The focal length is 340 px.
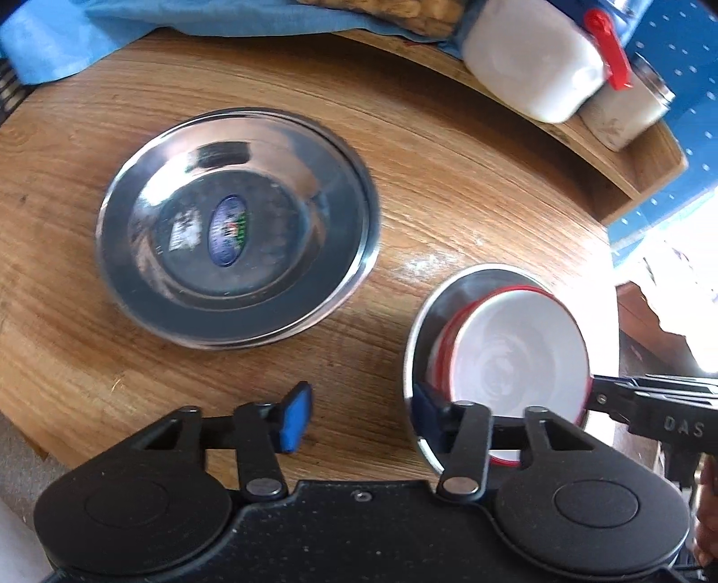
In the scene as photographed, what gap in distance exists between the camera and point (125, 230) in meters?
0.151

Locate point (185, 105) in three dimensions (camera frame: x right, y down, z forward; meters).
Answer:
(-0.152, -0.173, 0.217)

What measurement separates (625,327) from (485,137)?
1215 mm

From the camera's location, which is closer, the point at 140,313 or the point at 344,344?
the point at 140,313

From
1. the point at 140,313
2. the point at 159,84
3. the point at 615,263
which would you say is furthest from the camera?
the point at 615,263

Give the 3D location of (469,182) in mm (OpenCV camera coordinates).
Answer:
(91, -109, 265)

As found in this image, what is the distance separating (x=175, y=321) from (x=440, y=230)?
185 millimetres

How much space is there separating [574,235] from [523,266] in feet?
0.329

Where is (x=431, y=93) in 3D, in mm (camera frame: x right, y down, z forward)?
(72, -230, 301)

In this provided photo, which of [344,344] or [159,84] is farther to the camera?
[159,84]

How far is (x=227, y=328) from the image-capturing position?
14.9cm

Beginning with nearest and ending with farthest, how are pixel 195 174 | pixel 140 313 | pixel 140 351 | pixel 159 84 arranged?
pixel 140 313
pixel 140 351
pixel 195 174
pixel 159 84

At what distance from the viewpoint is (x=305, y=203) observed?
7.92 inches

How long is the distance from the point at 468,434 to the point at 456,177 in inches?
9.37

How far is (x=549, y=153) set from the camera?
329mm

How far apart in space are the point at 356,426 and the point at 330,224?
116mm

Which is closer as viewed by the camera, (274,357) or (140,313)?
(140,313)

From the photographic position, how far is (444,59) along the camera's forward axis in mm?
220

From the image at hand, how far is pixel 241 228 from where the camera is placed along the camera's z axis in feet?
0.618

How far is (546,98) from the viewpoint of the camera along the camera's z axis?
7.52 inches

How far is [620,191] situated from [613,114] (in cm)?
9.4

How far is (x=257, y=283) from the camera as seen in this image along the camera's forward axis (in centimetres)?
17.9

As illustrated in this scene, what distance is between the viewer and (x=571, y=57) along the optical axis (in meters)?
0.148
